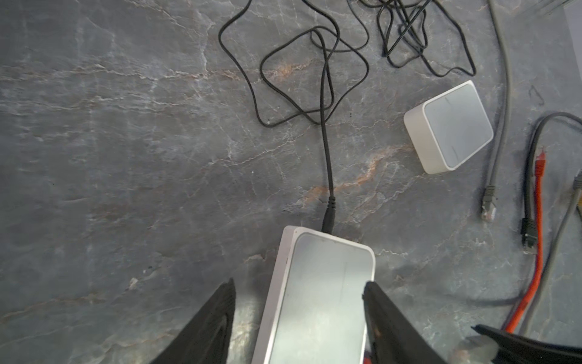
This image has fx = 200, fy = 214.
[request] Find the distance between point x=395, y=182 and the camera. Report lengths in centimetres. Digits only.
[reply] 20.2
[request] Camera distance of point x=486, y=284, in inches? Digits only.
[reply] 9.1
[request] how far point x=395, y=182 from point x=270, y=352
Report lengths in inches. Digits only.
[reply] 6.6
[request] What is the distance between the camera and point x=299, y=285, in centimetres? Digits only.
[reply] 13.2
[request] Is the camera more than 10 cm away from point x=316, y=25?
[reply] yes
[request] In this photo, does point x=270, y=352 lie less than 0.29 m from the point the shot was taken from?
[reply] yes
